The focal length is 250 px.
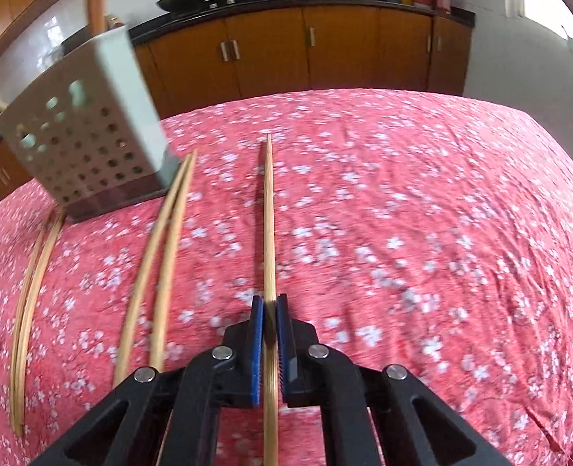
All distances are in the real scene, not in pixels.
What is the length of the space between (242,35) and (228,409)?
1.338 m

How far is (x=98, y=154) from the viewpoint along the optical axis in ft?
0.490

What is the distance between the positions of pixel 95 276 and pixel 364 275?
19.0 cm

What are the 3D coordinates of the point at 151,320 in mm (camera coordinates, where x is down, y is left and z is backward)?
(52, 80, -129)

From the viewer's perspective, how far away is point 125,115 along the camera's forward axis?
0.439ft

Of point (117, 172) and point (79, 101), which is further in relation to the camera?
point (117, 172)

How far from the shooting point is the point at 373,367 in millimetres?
106

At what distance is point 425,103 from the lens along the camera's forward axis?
0.278 meters

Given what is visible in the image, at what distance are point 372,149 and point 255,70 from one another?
3.894ft

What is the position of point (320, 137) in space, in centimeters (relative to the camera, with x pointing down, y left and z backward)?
(-8.9, -3.3, -22.5)

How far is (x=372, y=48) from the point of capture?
1054mm

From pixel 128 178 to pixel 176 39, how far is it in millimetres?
1179

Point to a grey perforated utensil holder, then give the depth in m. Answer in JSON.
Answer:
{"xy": [86, 138], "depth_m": 0.134}

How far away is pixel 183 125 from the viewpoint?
0.272 metres

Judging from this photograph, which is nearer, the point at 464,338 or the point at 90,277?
the point at 464,338

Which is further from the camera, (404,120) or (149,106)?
(404,120)

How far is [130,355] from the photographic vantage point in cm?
11.4

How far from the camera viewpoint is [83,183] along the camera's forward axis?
0.164m
